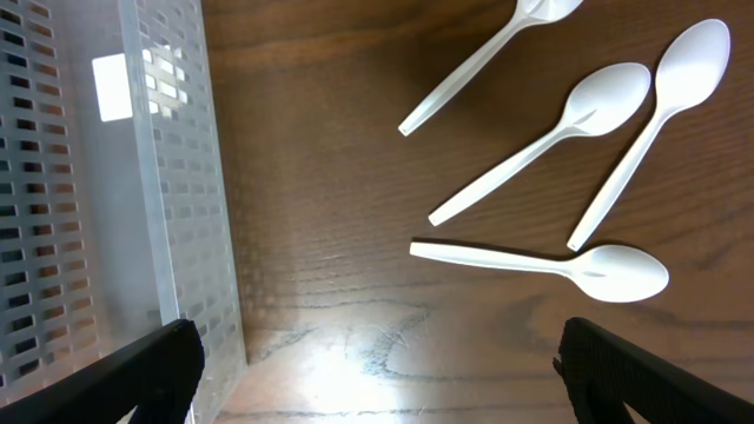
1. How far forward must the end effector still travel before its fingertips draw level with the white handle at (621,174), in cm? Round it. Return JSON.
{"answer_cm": 16}
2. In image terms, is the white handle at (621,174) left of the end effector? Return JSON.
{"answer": false}
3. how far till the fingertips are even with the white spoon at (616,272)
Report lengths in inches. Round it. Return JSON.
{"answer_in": 5}
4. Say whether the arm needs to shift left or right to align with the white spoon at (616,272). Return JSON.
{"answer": "right"}
